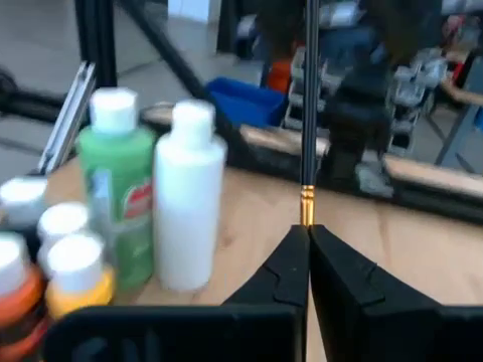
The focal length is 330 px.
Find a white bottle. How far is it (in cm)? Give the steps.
Location: (190, 150)
Endpoints: (154, 191), (220, 198)
Span in the image = sqrt((220 - 154)^2 + (198 - 191)^2) = 66 px
Actual span: about 4.9 cm
Depth = focal length * actual span / span in the image = 330 * 4.9 / 66 = 24.5 cm
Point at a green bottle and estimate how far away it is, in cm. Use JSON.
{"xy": [115, 145], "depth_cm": 21.6}
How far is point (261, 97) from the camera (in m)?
2.189
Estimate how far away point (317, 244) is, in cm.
8.9
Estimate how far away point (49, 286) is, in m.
0.188
